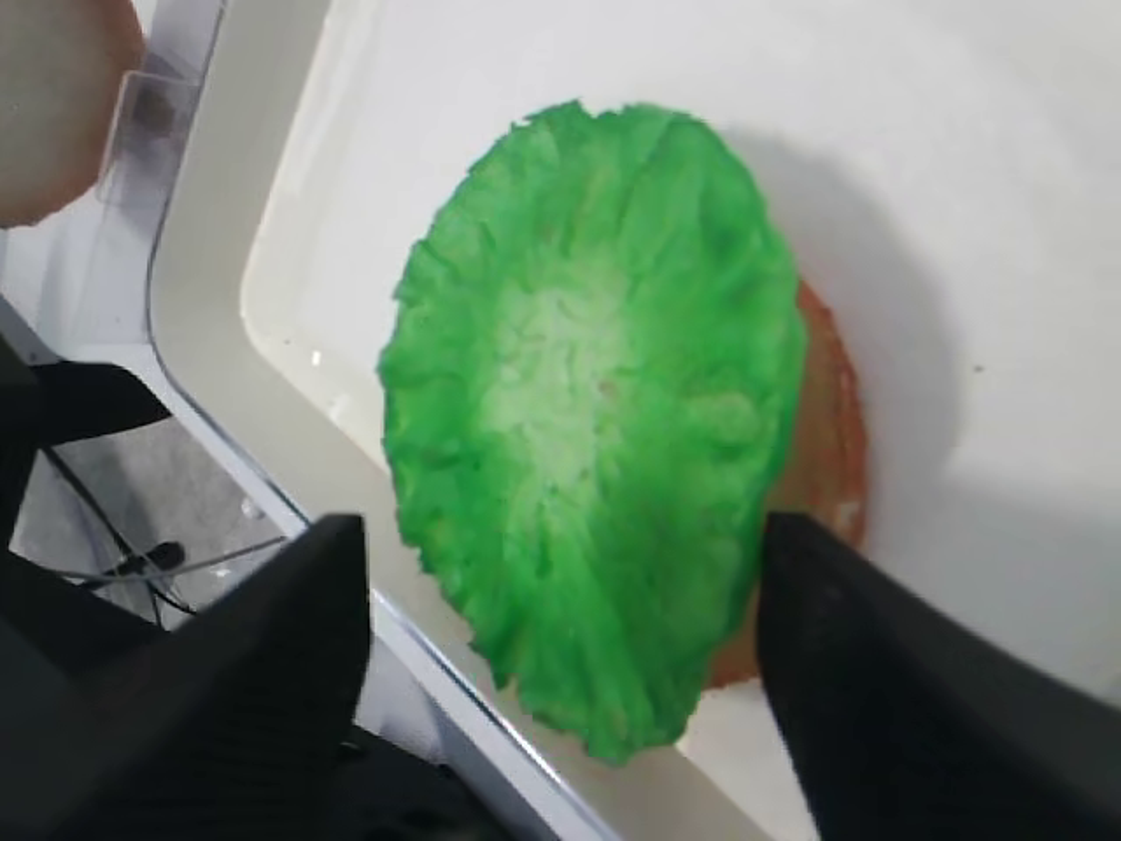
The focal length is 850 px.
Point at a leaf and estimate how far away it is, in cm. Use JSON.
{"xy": [587, 403], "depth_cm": 12.9}
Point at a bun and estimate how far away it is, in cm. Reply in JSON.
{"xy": [841, 440], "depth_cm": 15.8}
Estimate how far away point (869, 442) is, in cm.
16.6
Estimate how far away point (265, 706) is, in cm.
8.4
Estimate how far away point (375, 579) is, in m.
0.214
